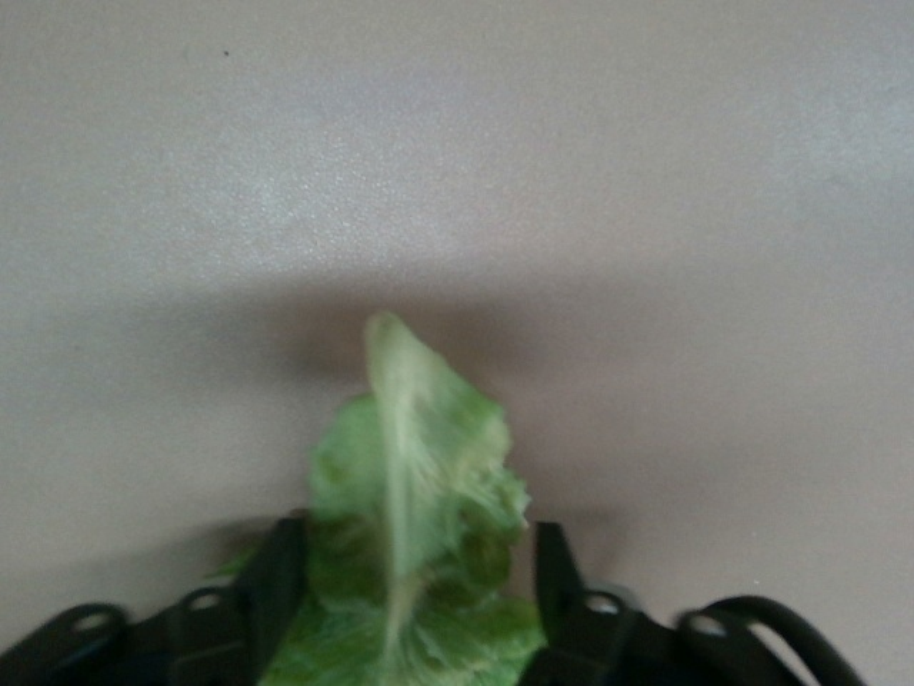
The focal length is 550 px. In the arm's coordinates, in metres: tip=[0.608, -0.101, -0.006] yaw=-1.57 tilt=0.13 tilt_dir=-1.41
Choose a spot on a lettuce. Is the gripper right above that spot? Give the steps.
Lettuce: pixel (417, 500)
Where the gripper would land: (424, 546)
Offset right in the image ~ -0.004 m
Offset up in the image ~ 0.026 m
Image right, in the arm's axes = (cos(yaw), sin(yaw)) = (cos(-1.57), sin(-1.57)) = (0.001, -1.000)
Image up, in the arm's axes = (-sin(yaw), cos(yaw)) = (1.000, 0.001)
Move = offset right * image right + offset up * image up = -0.004 * (0.001, -1.000) + 0.026 * (1.000, 0.001) = (0.026, 0.004) m
Goal = tip + move = (0.608, -0.101) + (0.026, 0.004) = (0.634, -0.097) m
Distance to move = sqrt(0.026**2 + 0.004**2) = 0.026 m
Lined up (within 0.02 m)? 0.026 >= 0.02, so no
